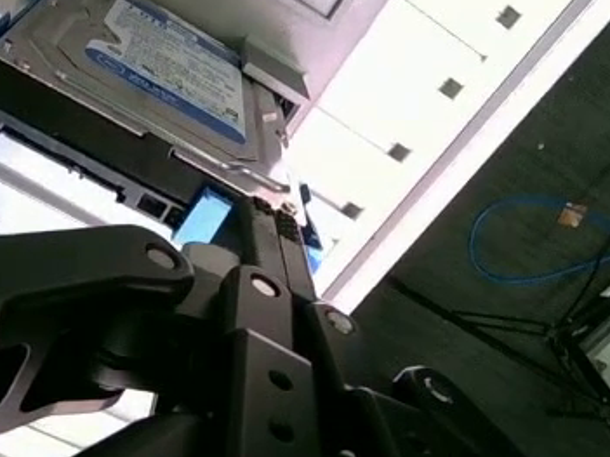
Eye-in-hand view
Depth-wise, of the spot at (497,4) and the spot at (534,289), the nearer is the spot at (497,4).
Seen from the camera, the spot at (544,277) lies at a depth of 1.41 m.
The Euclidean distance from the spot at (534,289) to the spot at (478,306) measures 0.11 m.
